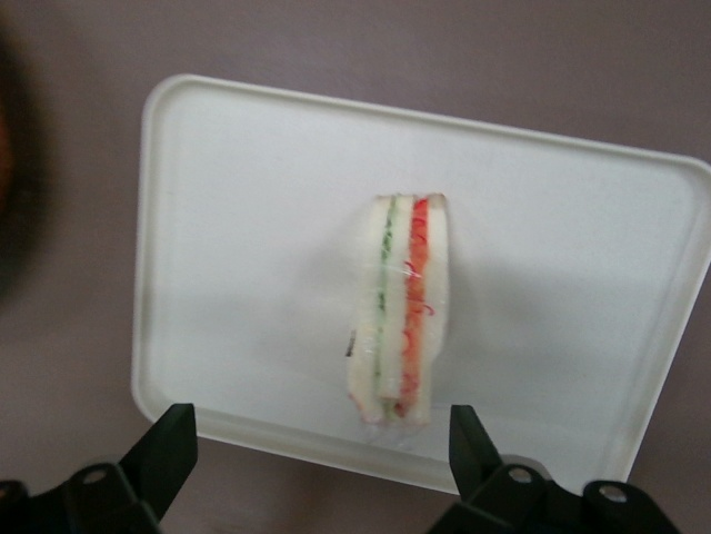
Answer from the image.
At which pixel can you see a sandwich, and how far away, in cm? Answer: (402, 313), 23.9 centimetres
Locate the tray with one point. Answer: (246, 223)
